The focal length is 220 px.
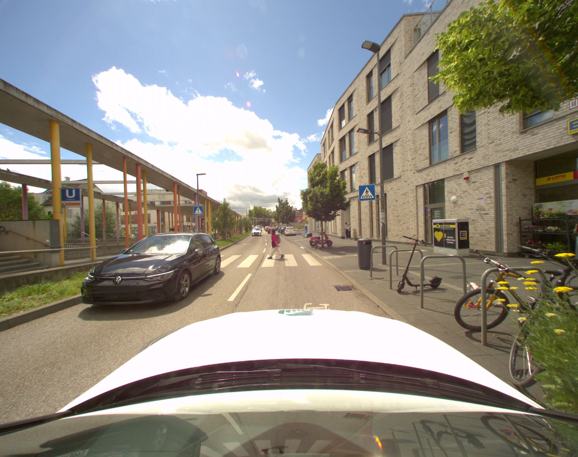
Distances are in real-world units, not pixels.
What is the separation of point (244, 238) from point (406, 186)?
22.0 metres

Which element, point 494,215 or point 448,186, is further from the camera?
point 448,186

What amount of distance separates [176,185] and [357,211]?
18.0 metres

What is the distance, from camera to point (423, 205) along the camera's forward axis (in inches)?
501

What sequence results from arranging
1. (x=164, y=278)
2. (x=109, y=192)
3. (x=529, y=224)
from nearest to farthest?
(x=164, y=278), (x=529, y=224), (x=109, y=192)

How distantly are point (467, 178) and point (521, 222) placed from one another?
265 cm

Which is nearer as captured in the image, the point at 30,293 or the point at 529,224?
the point at 30,293

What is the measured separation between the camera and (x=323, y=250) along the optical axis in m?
13.8

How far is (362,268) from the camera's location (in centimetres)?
760

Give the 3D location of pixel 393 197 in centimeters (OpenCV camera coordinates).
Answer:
(713, -210, 1527)

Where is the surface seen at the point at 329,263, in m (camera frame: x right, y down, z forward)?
(1.55, 1.50, 9.18)

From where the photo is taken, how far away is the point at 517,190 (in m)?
8.74

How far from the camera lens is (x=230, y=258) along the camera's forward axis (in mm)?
11005

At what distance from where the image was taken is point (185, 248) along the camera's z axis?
6.11 metres

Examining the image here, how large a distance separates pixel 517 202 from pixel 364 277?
7655 millimetres

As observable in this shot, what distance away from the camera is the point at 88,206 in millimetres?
11594

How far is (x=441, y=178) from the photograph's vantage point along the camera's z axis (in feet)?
37.3

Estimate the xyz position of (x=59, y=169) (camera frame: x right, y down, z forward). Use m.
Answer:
(-10.10, -2.48, 9.35)

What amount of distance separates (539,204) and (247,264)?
11.3 meters

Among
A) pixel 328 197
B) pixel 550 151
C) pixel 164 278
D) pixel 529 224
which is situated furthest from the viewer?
pixel 328 197

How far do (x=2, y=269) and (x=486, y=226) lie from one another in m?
18.2

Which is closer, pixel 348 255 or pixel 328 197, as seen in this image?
pixel 348 255

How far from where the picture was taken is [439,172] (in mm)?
11410
